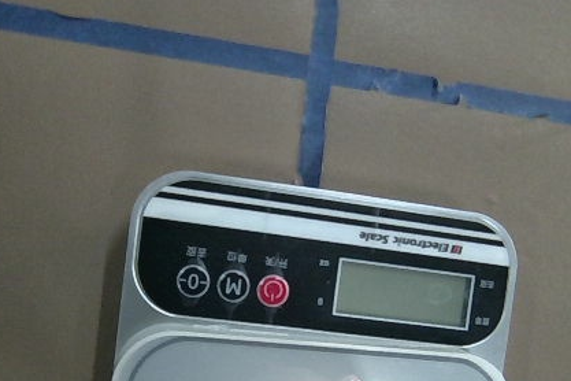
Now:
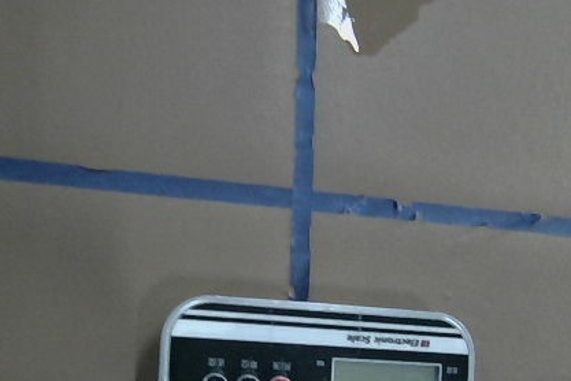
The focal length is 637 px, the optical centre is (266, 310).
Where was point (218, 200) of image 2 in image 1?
[216, 63]
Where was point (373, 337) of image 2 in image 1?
[392, 237]
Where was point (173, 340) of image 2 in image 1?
[145, 221]
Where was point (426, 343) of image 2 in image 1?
[458, 249]
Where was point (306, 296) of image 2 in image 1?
[315, 185]
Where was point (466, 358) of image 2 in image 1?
[505, 271]
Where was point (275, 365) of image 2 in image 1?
[269, 260]
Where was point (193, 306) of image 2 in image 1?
[172, 183]
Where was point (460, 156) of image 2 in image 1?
[520, 29]
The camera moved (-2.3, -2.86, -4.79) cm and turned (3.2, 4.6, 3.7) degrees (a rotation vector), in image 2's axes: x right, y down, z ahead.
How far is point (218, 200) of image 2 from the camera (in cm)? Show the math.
In image 1: (216, 63)
Lens distortion: small
Corrected for the turn = (216, 63) rotated by (-3.2, -4.6, -3.7) degrees = (151, 106)
Parallax in y = 106 - 200 = -94 px
Pixels from centre = 106 - 310 = -204 px
Depth = (focal length * move down - pixels from centre * move ahead) / parallax = (637 * (-2.86) - (-204) * (-4.79)) / (-94) = (-1821.82 - 977.16) / (-94) = -2798.98 / (-94) = 29.8 cm
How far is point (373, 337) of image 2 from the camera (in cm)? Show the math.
In image 1: (392, 237)
Lens distortion: small
Corrected for the turn = (392, 237) rotated by (-3.2, -4.6, -3.7) degrees = (335, 267)
Parallax in y = 267 - 337 = -70 px
Pixels from centre = 267 - 310 = -43 px
Depth = (focal length * move down - pixels from centre * move ahead) / parallax = (637 * (-2.86) - (-43) * (-4.79)) / (-70) = (-1821.82 - 205.97) / (-70) = -2027.79 / (-70) = 29.0 cm
